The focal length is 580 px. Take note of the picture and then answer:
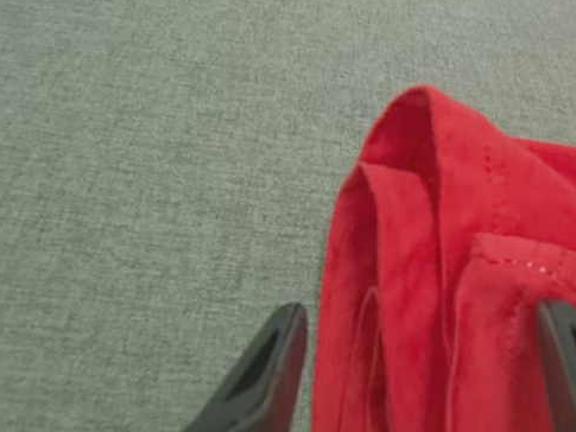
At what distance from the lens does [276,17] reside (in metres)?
0.213

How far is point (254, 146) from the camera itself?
16.4cm

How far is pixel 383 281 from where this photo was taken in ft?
0.348

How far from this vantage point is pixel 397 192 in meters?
0.116

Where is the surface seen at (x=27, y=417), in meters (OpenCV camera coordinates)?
(-0.048, 0.038, 0.116)

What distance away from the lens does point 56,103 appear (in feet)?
0.563

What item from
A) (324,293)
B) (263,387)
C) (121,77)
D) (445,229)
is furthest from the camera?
(121,77)

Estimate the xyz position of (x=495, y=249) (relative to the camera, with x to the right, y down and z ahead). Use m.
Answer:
(0.038, 0.006, 0.103)

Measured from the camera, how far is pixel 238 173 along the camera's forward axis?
0.157 meters

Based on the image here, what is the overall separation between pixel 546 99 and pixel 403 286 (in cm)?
12.0

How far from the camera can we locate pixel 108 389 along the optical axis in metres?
0.120

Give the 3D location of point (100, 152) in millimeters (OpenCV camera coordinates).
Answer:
(-46, -16, 160)

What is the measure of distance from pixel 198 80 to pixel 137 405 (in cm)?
10.0

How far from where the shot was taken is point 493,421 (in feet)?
0.302

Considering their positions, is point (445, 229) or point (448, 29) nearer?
point (445, 229)

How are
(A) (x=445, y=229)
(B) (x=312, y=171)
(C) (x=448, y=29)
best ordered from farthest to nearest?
(C) (x=448, y=29) → (B) (x=312, y=171) → (A) (x=445, y=229)

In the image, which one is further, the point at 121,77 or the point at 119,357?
the point at 121,77

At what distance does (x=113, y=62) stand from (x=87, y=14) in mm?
29

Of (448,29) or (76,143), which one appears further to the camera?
(448,29)

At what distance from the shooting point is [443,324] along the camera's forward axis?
0.101 m

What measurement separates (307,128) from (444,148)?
0.202 feet

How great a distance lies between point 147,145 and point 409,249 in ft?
0.269

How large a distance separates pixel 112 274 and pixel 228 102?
0.064 meters
